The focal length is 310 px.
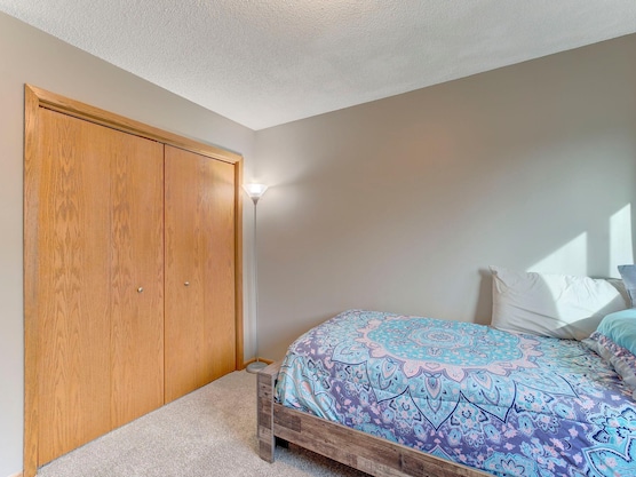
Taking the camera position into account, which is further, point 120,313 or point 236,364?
point 236,364

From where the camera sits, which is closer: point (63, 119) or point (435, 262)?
point (63, 119)

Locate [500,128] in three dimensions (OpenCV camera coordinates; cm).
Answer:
(131, -79, 220)

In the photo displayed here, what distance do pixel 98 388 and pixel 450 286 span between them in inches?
101

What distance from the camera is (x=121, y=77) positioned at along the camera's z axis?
2.19 metres

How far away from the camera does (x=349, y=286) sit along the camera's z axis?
9.21 ft

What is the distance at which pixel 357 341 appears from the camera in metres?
1.83

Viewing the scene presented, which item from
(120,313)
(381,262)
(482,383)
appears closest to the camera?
(482,383)

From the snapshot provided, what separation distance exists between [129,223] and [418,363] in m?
2.12

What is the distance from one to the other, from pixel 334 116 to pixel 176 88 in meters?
1.34

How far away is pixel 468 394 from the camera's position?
1.32 meters

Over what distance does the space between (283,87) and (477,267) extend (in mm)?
2025

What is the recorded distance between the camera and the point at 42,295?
1.81m

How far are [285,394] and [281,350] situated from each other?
4.72 ft

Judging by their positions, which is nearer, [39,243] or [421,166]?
[39,243]

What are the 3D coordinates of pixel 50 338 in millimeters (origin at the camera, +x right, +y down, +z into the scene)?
(-1569, 586, 1854)

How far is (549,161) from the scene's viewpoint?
2055 mm

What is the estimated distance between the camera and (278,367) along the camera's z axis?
1.92 metres

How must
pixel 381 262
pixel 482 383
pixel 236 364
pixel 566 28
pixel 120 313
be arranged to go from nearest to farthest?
pixel 482 383, pixel 566 28, pixel 120 313, pixel 381 262, pixel 236 364

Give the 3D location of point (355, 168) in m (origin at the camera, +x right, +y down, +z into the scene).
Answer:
(0.34, -0.63, 2.78)

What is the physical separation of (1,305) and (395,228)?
99.6 inches

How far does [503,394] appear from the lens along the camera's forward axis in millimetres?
1276

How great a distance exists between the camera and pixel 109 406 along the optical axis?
2130 mm
